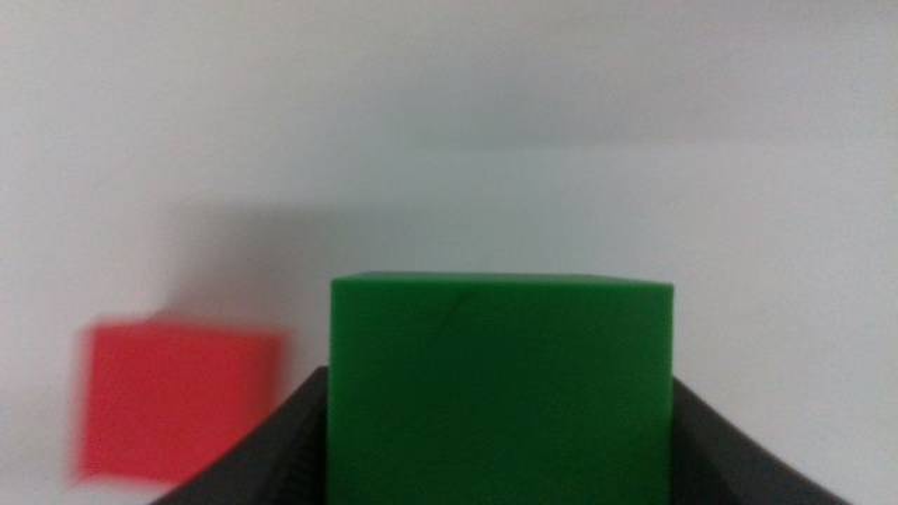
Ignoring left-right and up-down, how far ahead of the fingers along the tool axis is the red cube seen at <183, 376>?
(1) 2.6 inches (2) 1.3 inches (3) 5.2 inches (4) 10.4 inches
1
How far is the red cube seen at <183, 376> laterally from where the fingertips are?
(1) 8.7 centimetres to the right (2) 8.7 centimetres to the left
2
